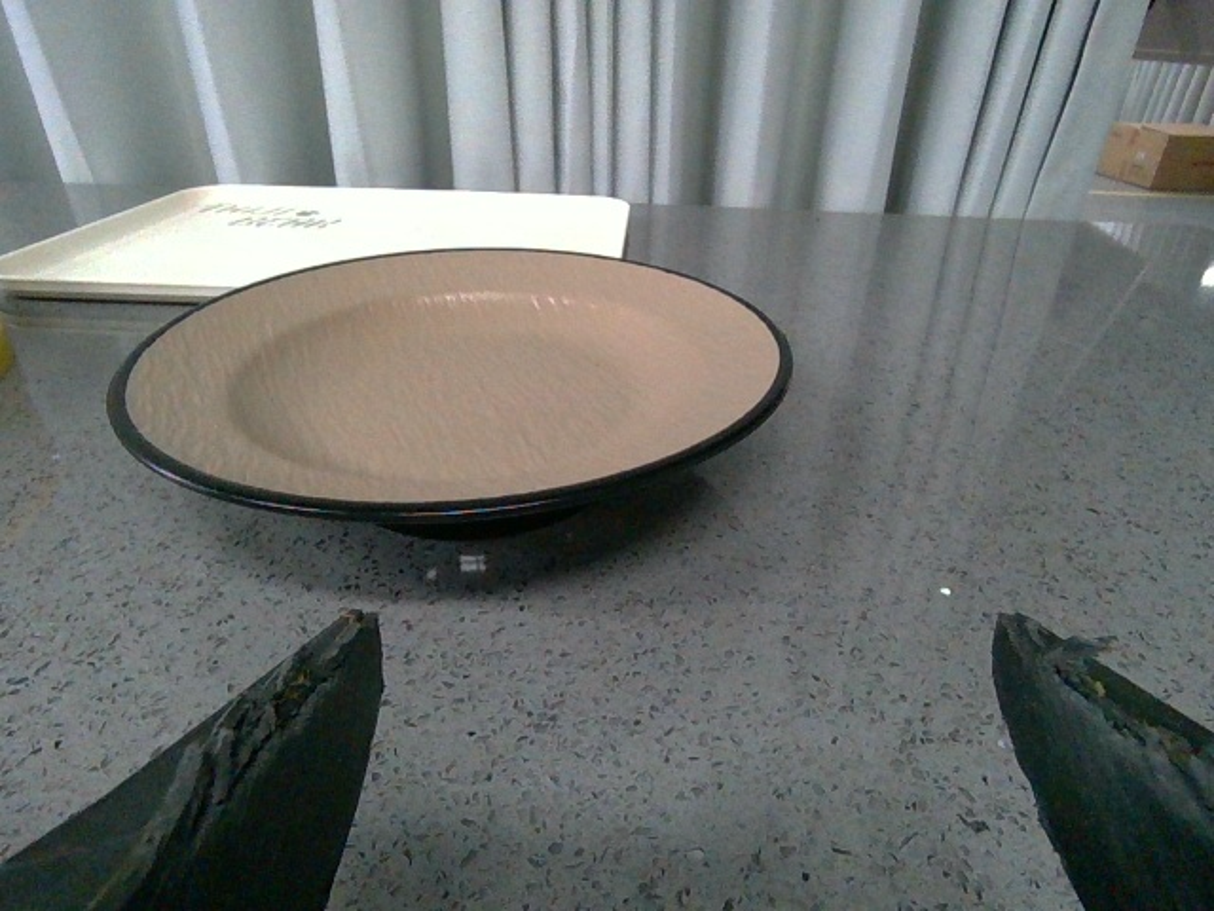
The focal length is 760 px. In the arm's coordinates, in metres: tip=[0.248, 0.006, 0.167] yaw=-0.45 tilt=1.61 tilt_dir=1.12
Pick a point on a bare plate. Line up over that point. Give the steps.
Bare plate: at (458, 371)
Where the gripper would land: below the image
Error right in the image ≈ -0.070 m
Error up in the image ≈ 0.212 m
Image right, in the arm's axes = (cos(yaw), sin(yaw)) = (cos(-0.45), sin(-0.45)) = (0.900, -0.435)
Image up, in the arm's axes = (-sin(yaw), cos(yaw)) = (0.435, 0.900)
Move = error right × image right + error up × image up = -0.070 × (0.900, -0.435) + 0.212 × (0.435, 0.900) = (0.029, 0.221) m
New position = tip + move = (0.248, 0.006) + (0.029, 0.221) = (0.277, 0.227) m
Length of the move = √(0.029² + 0.221²) = 0.223 m
Already lined up (within 0.02 m)? 0.223 ≥ 0.02, so no
